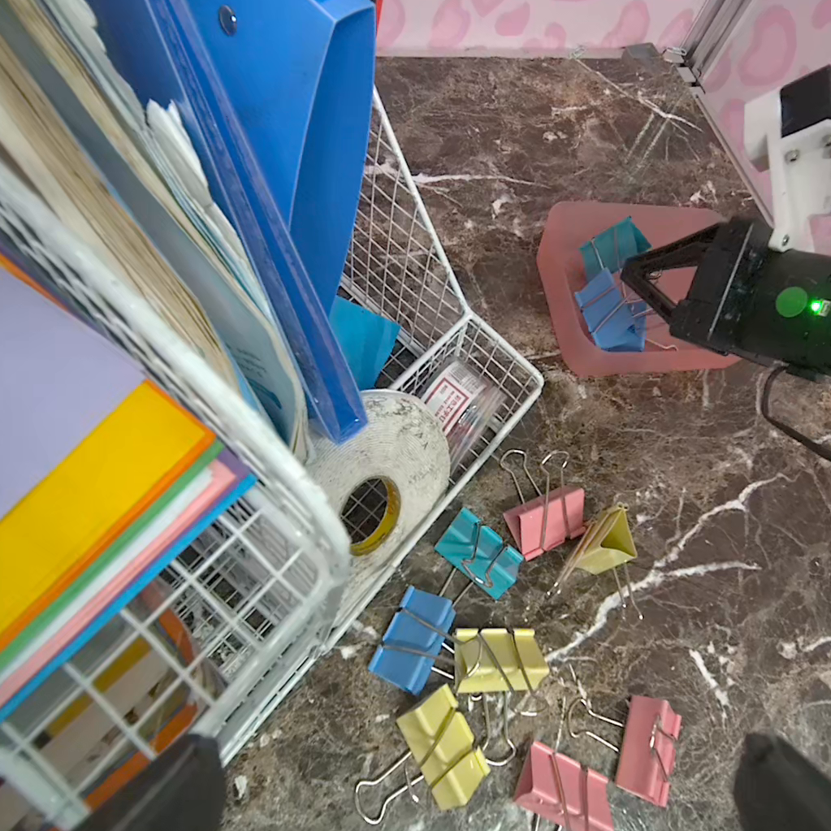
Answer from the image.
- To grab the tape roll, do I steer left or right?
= left
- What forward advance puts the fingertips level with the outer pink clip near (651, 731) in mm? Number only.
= 152
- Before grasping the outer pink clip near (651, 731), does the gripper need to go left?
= No.
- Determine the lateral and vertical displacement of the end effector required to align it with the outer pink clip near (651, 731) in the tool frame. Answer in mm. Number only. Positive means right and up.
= 101, -190
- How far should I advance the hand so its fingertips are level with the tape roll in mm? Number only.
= 184
